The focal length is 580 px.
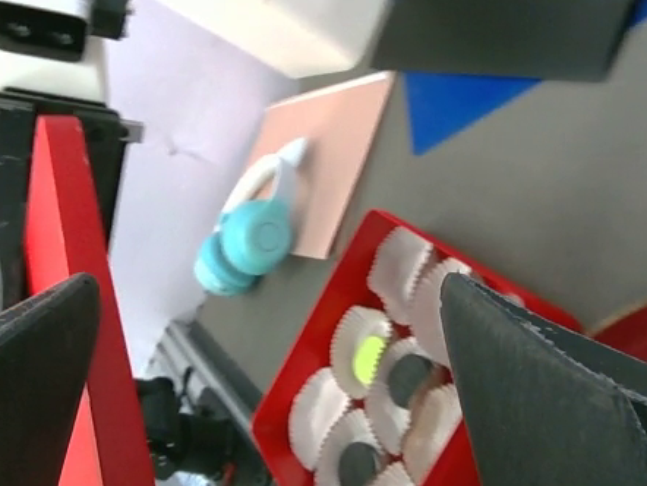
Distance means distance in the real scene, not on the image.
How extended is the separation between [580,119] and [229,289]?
17.70 inches

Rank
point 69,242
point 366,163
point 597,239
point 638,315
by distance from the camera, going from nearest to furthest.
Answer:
point 69,242 → point 638,315 → point 597,239 → point 366,163

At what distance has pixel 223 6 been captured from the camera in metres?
0.700

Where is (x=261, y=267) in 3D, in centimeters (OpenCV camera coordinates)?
(-7.3, 2.8, 67.0)

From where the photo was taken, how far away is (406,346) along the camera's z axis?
50.8 centimetres

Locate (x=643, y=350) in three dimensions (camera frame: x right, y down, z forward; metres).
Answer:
(0.196, 0.066, 0.368)

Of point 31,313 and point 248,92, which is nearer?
point 31,313

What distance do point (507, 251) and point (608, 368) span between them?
15.73 inches

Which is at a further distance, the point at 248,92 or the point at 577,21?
the point at 248,92

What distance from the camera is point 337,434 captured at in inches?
20.63

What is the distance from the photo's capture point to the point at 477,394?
128 mm

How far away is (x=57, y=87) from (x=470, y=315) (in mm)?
227

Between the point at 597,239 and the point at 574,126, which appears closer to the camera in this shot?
the point at 597,239

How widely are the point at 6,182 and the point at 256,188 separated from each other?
22.21 inches

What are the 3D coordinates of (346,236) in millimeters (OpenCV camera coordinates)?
(24, -8, 645)

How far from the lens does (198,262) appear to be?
2.426ft

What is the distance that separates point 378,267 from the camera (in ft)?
1.787

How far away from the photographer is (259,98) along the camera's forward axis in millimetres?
924

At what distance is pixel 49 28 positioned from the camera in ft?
0.778

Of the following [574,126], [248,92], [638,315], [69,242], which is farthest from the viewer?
[248,92]

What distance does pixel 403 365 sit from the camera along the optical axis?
50.1 centimetres

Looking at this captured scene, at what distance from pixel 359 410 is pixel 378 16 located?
507 mm

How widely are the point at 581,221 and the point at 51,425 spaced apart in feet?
1.333
